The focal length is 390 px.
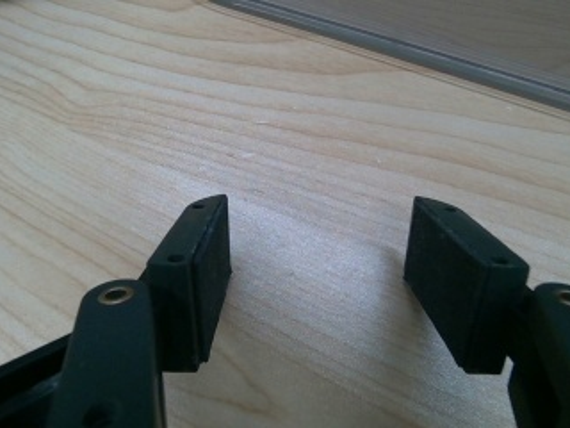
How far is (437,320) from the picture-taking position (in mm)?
78

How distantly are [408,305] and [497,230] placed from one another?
3.7 centimetres

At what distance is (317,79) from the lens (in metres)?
0.144

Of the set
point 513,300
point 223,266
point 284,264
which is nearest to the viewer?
point 513,300

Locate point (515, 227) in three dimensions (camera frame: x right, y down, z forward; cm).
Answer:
(6.9, 0.4, 11.4)

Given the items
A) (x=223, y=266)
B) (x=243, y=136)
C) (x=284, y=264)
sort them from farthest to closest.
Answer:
(x=243, y=136) > (x=284, y=264) > (x=223, y=266)

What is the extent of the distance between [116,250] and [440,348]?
9.2cm

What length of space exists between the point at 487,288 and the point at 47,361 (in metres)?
0.074

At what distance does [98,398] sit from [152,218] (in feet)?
0.244

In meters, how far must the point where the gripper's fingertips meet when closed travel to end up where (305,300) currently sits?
0.021

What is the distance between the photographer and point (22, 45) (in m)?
0.153

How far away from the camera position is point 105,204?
4.60 inches

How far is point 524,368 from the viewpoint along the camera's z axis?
6.2 centimetres

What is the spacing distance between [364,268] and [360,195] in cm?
2.4

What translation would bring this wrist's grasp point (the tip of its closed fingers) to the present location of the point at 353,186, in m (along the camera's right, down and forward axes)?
(0.013, -0.012, 0.011)

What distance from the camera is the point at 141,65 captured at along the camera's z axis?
14.8 cm

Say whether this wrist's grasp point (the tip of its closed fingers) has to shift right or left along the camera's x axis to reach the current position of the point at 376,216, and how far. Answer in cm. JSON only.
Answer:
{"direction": "right", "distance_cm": 1.9}

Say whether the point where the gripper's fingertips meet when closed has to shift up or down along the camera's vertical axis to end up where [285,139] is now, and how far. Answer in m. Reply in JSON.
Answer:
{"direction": "up", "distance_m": 0.029}

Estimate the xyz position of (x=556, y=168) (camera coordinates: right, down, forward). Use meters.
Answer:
(0.089, -0.015, 0.125)

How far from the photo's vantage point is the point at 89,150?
0.127 metres

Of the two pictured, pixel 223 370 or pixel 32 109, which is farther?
pixel 32 109

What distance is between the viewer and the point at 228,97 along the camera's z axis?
139 mm

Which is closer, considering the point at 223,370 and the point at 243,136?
the point at 223,370

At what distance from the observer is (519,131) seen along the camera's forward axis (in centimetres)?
13.2

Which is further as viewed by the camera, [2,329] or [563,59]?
[563,59]

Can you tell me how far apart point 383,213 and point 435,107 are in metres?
0.049

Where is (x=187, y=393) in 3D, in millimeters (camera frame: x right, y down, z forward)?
(-23, 43, 91)
